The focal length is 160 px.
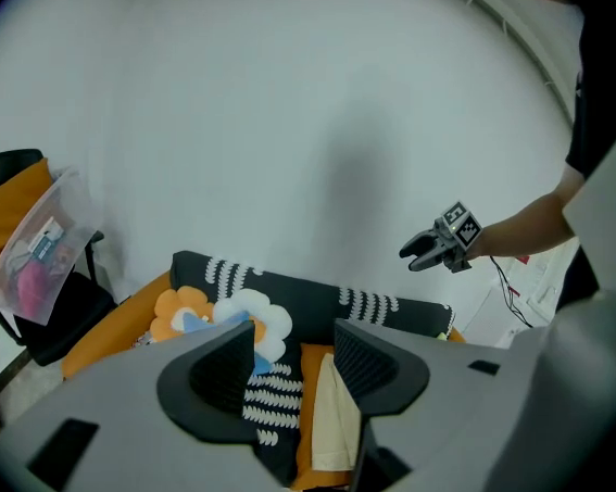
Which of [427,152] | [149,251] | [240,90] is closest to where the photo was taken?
[240,90]

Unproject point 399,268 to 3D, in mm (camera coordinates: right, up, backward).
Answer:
(429, -109, -726)

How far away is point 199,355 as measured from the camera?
0.058 m

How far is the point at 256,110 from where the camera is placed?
0.486m

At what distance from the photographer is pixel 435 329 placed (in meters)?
0.773

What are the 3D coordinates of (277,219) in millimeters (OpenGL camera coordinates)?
(-120, 104, -638)

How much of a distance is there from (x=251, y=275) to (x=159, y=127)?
81.8cm

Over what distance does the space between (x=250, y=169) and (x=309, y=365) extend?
30.78 inches

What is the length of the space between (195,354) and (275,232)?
2.011 feet

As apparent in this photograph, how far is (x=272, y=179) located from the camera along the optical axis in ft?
1.912

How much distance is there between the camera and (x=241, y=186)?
58.7 centimetres

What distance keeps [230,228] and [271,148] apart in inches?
14.37

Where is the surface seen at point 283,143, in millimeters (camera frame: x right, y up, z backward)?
(-87, 377, -538)

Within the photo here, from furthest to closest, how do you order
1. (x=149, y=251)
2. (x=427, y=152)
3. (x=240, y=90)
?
1. (x=149, y=251)
2. (x=427, y=152)
3. (x=240, y=90)

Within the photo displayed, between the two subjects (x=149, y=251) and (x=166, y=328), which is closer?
(x=166, y=328)

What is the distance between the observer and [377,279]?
2.440 ft

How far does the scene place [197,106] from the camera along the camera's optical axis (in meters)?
0.455

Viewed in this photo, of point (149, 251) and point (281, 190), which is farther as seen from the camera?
point (149, 251)

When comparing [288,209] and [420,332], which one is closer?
[288,209]

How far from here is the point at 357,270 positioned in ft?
2.378

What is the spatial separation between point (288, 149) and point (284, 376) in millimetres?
863

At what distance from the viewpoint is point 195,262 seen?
643mm

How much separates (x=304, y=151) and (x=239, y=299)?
62.3cm
